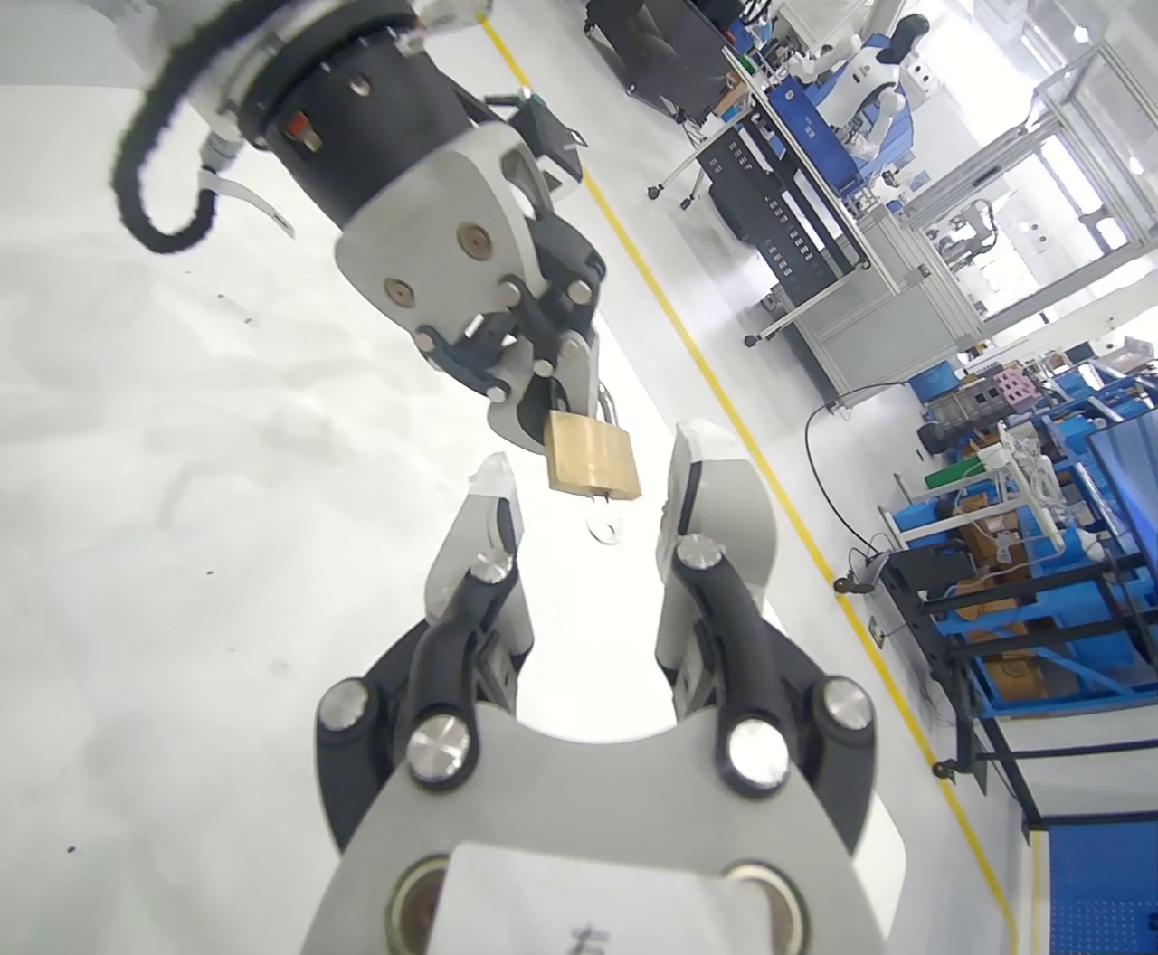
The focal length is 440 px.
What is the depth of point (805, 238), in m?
2.173
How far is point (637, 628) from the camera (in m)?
0.357
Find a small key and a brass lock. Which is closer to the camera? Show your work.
Small key: at (606, 530), depth ~ 38.2 cm
Brass lock: at (585, 454), depth ~ 16.4 cm
Depths: 16.4 < 38.2
Answer: brass lock
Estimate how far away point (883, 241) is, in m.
2.338
